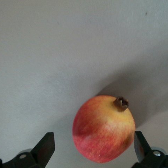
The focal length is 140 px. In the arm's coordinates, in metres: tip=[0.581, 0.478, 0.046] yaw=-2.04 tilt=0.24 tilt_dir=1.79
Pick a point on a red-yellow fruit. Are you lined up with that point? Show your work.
Red-yellow fruit: pixel (103, 129)
Going straight down, the gripper lands at: (94, 133)
Offset right in the image ≈ 0.014 m
Offset up in the image ≈ 0.018 m
Image right, in the arm's axes = (cos(yaw), sin(yaw)) = (cos(-2.04), sin(-2.04)) = (-0.452, -0.892)
Image up, in the arm's axes = (-sin(yaw), cos(yaw)) = (0.892, -0.452)
Move = offset right × image right + offset up × image up = 0.014 × (-0.452, -0.892) + 0.018 × (0.892, -0.452) = (0.010, -0.021) m
Goal = tip + move = (0.581, 0.478) + (0.010, -0.021) = (0.591, 0.457) m
Length of the move = √(0.010² + (-0.021)²) = 0.023 m
Lined up (within 0.02 m)? 0.023 ≥ 0.02, so no
